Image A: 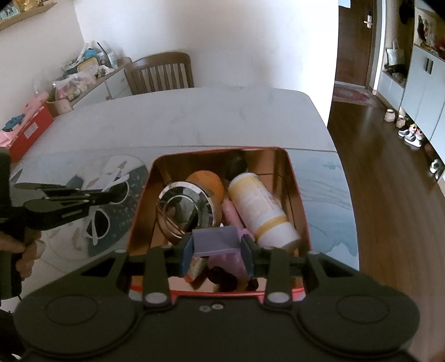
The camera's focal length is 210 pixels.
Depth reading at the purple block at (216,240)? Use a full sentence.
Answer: The range from the camera to the purple block at (216,240) is 14.1 centimeters.
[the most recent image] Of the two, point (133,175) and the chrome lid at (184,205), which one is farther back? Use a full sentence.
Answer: Of the pair point (133,175) and the chrome lid at (184,205), the one farther out is point (133,175).
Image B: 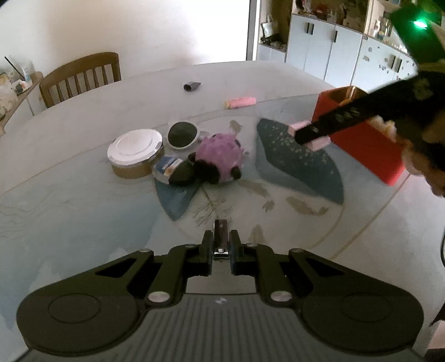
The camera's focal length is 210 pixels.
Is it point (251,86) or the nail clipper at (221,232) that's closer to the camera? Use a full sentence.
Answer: Looking at point (251,86) and the nail clipper at (221,232), what sits nearer the lens is the nail clipper at (221,232).
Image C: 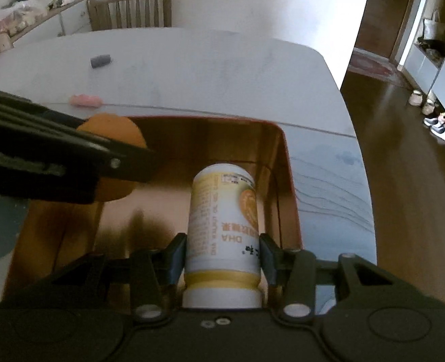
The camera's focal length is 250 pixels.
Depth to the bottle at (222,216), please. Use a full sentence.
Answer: From the viewpoint of this photo, the bottle at (222,216) is 12.2 centimeters away.
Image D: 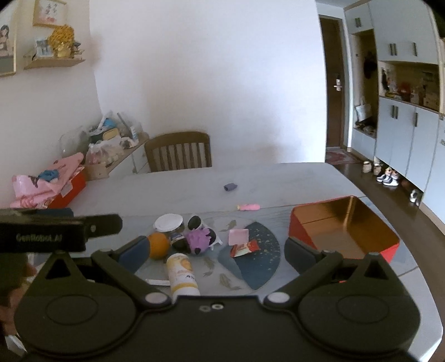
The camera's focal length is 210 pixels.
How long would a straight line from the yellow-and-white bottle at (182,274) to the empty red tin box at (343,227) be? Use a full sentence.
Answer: Between the yellow-and-white bottle at (182,274) and the empty red tin box at (343,227), the distance is 38.3 centimeters.
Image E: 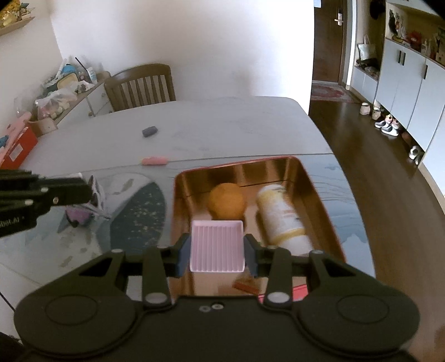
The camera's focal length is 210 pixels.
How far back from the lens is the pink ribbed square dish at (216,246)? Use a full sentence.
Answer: From the viewpoint of this photo, the pink ribbed square dish at (216,246) is 14.3 centimeters away.
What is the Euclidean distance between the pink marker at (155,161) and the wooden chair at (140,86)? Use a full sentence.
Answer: The distance separating the pink marker at (155,161) and the wooden chair at (140,86) is roughly 96.6 centimeters.
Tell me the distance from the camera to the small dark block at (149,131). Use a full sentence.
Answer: The estimated depth of the small dark block at (149,131) from the camera is 47.5 centimeters.
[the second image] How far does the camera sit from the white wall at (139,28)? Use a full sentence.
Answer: The z-distance from the camera to the white wall at (139,28) is 80.2 centimeters.
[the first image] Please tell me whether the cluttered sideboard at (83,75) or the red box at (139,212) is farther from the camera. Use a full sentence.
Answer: Given the cluttered sideboard at (83,75) and the red box at (139,212), the farther one from the lens is the cluttered sideboard.
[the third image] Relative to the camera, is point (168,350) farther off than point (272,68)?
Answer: Nope
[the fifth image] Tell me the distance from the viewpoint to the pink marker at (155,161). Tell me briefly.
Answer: The depth of the pink marker at (155,161) is 39.6 centimeters.
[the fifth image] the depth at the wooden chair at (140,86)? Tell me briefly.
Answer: The depth of the wooden chair at (140,86) is 108.9 centimeters.
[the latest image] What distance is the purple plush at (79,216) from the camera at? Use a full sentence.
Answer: In camera coordinates, the purple plush at (79,216) has a depth of 29.4 centimeters.
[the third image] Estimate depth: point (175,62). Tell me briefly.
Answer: From the lens, point (175,62) is about 36.7 centimeters away.
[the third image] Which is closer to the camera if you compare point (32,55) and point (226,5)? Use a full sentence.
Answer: Comparing point (32,55) and point (226,5), the smaller distance from the camera belongs to point (32,55).
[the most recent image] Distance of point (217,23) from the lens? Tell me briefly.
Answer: Point (217,23) appears at a camera distance of 84.9 centimeters.
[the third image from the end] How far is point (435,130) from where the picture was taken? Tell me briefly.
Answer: The camera is separated from point (435,130) by 146.2 centimeters.
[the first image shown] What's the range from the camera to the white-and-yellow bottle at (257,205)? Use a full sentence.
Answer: In camera coordinates, the white-and-yellow bottle at (257,205) has a depth of 21.3 centimeters.
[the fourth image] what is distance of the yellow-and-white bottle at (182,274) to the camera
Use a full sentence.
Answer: The estimated depth of the yellow-and-white bottle at (182,274) from the camera is 31.0 centimeters.
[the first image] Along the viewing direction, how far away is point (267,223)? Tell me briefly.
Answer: In camera coordinates, point (267,223) has a depth of 19.8 centimeters.
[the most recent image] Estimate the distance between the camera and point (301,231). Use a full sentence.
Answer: Seen from the camera, point (301,231) lies at a depth of 21.4 centimeters.
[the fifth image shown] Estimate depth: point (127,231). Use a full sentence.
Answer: From where the picture was taken, point (127,231) is about 30.3 centimeters away.
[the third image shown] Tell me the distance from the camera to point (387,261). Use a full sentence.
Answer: The estimated depth of point (387,261) from the camera is 90.5 centimeters.
